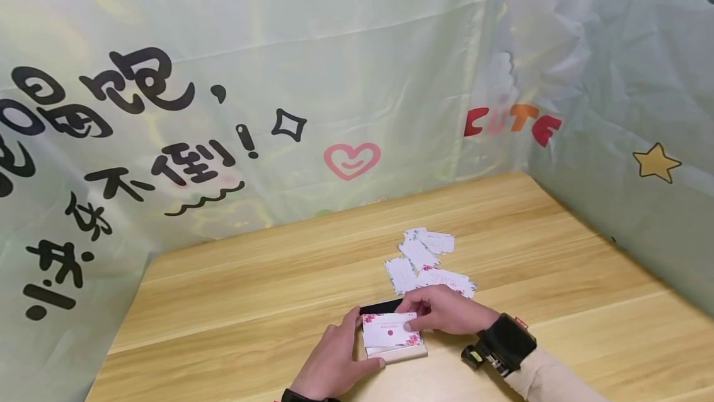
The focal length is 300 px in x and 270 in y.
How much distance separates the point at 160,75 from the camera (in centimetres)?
45.4

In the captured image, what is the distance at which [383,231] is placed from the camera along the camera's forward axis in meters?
0.70

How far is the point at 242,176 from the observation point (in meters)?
0.64

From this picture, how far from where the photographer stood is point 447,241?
0.65 metres

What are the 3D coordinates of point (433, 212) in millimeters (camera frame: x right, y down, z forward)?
(187, 30, 725)

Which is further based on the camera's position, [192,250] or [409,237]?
[192,250]

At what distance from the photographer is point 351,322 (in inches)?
18.94

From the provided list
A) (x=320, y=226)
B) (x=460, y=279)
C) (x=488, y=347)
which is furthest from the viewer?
(x=320, y=226)

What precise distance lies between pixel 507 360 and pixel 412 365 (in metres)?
0.14

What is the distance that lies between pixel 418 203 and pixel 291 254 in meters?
0.35

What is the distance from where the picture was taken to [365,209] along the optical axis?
0.78m

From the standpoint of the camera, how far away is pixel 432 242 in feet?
2.13

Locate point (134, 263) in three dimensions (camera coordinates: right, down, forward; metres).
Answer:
(-0.516, 0.161, 0.690)

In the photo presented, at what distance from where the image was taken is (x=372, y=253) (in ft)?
2.14

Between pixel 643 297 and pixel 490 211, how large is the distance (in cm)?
30.3

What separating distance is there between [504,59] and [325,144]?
40.1 cm

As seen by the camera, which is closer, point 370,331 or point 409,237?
point 370,331

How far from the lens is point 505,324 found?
1.328ft

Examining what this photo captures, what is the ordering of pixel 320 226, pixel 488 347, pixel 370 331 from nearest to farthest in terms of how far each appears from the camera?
pixel 488 347 < pixel 370 331 < pixel 320 226

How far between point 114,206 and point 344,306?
0.54m

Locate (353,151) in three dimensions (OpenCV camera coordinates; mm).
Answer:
(-7, -117, 630)

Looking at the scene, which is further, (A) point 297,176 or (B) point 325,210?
(B) point 325,210

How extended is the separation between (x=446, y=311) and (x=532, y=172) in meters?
0.52
